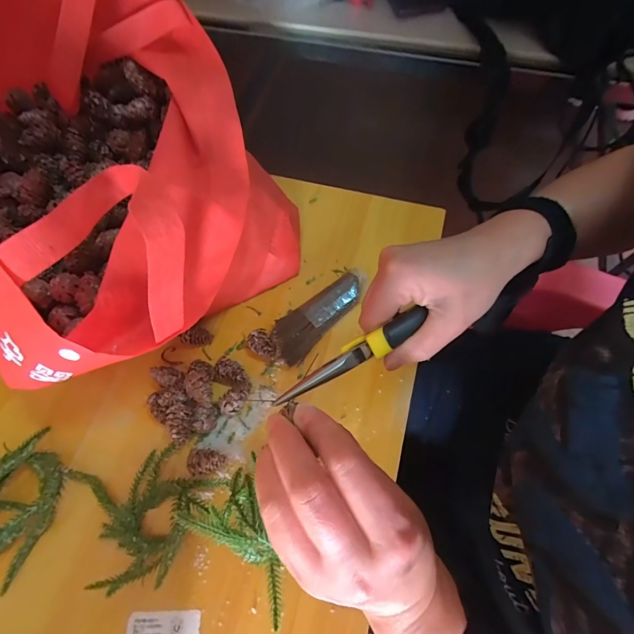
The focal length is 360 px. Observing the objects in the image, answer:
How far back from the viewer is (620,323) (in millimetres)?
192

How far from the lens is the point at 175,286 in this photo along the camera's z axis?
237 mm

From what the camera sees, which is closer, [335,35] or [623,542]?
[623,542]

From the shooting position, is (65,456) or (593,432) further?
(65,456)

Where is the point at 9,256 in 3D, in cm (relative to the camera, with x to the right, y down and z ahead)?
(-17.8, -3.5, 20.9)

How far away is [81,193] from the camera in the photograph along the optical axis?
0.257 metres

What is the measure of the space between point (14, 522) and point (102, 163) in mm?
340

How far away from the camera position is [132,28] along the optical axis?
360 mm

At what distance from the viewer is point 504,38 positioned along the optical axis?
1.509ft

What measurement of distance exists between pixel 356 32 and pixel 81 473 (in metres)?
0.646

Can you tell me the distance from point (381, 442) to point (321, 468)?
0.214 meters

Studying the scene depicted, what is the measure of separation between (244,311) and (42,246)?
0.206 meters

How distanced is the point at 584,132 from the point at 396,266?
1.782 ft

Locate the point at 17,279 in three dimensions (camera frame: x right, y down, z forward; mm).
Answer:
(-176, -22, 211)

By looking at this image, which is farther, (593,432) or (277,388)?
(277,388)

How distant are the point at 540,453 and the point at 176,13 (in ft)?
1.582

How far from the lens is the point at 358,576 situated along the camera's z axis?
0.140 meters

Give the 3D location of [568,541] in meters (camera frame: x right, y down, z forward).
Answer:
(0.124, 0.112, 0.178)

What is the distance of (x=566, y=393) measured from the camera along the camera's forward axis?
20.5cm

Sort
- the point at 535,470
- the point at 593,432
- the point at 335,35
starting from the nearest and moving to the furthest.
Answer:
the point at 593,432
the point at 535,470
the point at 335,35

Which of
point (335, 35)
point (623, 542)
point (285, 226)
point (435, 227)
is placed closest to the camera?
point (623, 542)

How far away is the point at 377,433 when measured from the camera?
346 millimetres

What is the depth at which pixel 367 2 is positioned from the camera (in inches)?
20.55
